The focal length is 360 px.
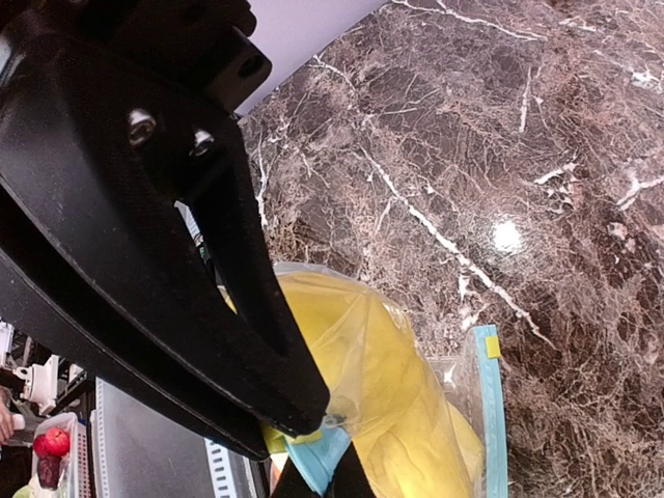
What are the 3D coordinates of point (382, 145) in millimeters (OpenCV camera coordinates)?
(64, -111, 365)

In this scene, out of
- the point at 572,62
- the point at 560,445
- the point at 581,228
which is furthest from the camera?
the point at 572,62

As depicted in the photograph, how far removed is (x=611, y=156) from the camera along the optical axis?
0.697ft

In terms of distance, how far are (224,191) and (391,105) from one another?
0.348 meters

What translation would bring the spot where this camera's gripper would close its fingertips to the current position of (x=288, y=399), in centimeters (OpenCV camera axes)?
(-0.6, -2.6, -3.5)

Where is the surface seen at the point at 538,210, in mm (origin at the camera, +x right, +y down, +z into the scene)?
(169, -31, 242)

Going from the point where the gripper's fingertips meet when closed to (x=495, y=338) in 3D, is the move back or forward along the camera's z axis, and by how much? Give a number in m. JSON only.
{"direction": "forward", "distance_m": 0.116}

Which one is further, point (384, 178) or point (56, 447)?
point (56, 447)

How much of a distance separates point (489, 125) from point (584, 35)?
0.161m

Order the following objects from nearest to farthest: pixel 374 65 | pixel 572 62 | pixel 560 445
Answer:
pixel 560 445
pixel 572 62
pixel 374 65

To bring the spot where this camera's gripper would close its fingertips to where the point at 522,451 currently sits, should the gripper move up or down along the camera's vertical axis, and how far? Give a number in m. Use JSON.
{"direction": "down", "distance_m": 0.085}

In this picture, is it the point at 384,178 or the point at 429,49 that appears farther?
the point at 429,49

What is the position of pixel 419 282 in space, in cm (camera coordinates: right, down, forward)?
(8.0, 2.7, 28.5)

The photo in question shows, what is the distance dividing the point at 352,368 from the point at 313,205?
11.60 inches

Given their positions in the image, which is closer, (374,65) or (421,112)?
(421,112)

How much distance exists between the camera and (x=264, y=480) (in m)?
0.297

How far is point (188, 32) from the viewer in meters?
0.063

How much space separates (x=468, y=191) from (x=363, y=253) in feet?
0.365

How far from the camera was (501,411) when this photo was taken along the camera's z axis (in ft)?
0.612

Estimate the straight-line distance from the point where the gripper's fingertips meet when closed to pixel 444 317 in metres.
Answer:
0.192

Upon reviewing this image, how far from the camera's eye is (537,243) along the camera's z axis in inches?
9.22

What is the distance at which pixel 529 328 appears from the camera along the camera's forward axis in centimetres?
21.8

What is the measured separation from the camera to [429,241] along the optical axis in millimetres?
293

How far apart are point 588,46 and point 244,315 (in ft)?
1.303

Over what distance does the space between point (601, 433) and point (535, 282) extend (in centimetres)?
11.9

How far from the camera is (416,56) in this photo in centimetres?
38.5

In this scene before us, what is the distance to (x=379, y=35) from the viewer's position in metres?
0.446
